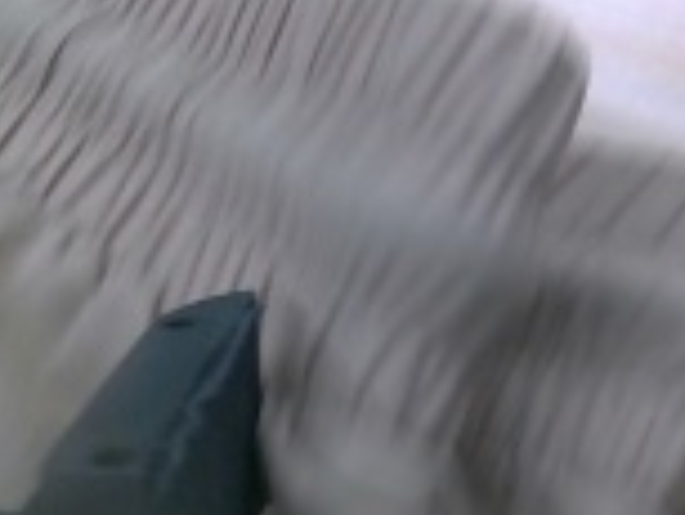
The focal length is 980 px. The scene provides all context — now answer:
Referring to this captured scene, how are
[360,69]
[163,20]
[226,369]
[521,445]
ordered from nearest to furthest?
[226,369]
[521,445]
[360,69]
[163,20]

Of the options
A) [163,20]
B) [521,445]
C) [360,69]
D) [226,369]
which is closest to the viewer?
[226,369]

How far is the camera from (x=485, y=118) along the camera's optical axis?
0.129 metres

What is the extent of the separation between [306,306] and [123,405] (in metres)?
0.052

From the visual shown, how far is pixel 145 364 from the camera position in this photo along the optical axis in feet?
0.289

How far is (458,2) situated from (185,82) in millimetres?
51

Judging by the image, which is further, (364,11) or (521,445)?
(364,11)

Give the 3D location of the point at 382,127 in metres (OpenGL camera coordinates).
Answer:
(0.006, 0.018, -0.138)

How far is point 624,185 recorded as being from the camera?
0.430 feet

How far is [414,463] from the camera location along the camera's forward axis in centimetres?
11.0

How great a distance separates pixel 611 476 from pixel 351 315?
0.038 meters

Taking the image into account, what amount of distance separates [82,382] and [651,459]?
82mm

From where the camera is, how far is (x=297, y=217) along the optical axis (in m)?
0.139

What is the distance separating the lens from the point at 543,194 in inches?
5.08

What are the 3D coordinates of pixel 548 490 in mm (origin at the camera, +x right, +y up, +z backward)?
(24, -27, -109)

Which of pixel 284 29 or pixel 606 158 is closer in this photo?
pixel 606 158

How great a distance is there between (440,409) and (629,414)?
0.022m

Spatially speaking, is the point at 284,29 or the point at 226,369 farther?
the point at 284,29

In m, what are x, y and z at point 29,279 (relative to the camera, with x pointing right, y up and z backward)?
(-0.051, -0.004, -0.164)

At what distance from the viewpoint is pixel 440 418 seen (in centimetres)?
11.4

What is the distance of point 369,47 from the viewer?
147mm

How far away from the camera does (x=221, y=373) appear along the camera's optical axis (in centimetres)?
8.9

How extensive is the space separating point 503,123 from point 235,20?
6.0 cm
